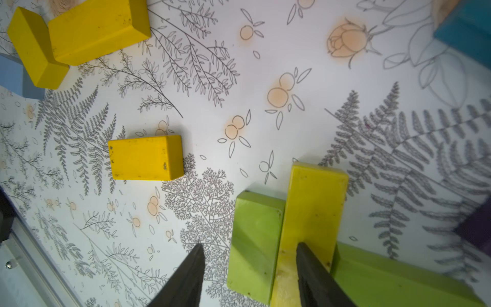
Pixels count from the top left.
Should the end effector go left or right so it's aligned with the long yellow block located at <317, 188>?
Right.
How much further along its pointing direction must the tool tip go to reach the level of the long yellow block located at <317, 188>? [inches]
Approximately 0.5 in.
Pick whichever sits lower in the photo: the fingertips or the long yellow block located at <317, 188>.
The fingertips.
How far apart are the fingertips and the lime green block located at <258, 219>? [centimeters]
Approximately 1.8 cm.
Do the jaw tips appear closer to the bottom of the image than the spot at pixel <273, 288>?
No.
